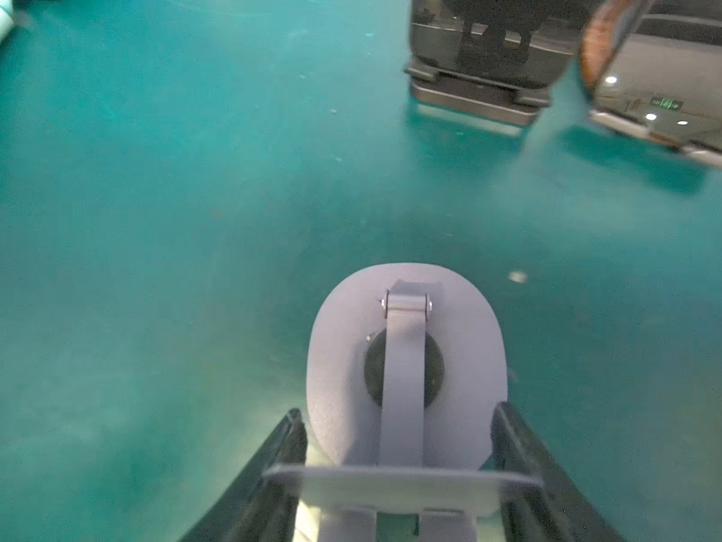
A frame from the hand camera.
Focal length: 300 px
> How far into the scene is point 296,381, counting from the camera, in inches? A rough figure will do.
Roughly 5 inches from the viewpoint.
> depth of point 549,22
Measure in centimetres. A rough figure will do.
It's about 11 centimetres away.
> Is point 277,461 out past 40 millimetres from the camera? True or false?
True.
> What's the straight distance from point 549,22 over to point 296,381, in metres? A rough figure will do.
Close to 0.18 metres.
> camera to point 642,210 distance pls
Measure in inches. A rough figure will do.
The depth is 5 inches.
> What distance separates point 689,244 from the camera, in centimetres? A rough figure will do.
It's 13 centimetres away.
